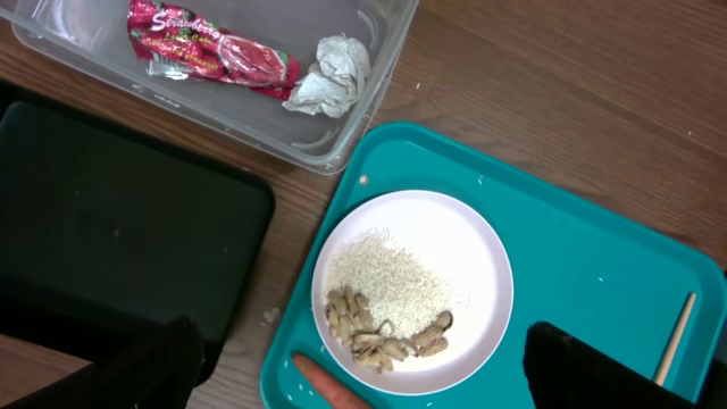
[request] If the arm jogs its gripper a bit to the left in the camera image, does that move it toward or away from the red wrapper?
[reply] toward
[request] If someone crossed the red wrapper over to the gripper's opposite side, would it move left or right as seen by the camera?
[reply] right
